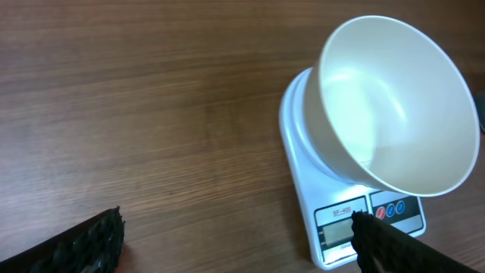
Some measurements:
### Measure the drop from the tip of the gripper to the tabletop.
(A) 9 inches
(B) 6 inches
(B) 6 inches

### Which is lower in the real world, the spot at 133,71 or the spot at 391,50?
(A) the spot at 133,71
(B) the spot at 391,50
(A) the spot at 133,71

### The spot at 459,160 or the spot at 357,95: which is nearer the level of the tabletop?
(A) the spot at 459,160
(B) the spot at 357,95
(B) the spot at 357,95

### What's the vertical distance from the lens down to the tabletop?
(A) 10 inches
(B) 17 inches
(A) 10 inches

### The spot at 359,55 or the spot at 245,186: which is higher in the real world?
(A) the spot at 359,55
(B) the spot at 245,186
(A) the spot at 359,55

